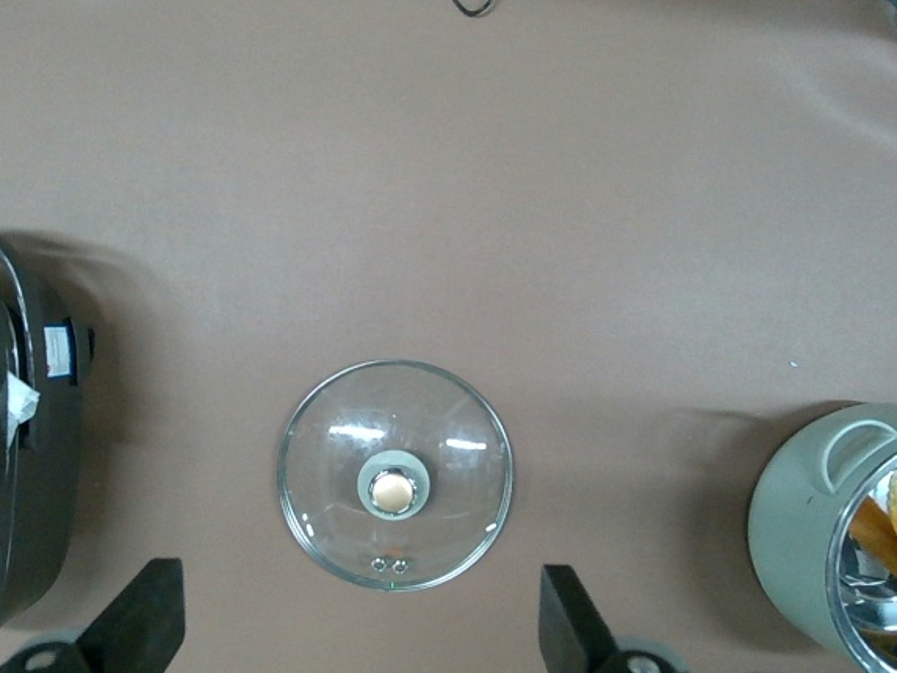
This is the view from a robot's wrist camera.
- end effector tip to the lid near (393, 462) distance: 17 inches
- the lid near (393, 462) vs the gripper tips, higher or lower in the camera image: higher
